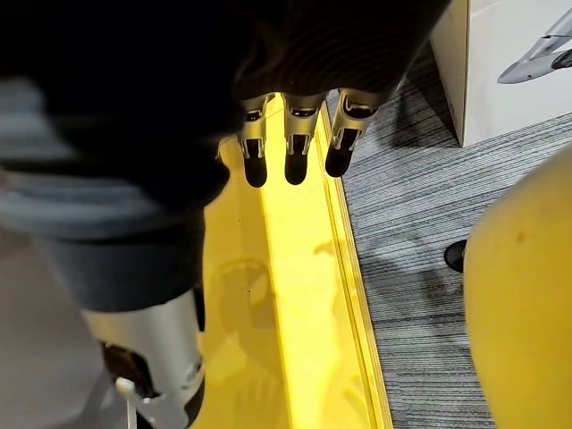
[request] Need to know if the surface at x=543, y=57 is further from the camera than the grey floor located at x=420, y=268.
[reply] nope
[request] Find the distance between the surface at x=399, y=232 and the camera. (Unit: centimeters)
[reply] 56.9 cm
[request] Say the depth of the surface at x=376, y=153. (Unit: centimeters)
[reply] 60.5 cm
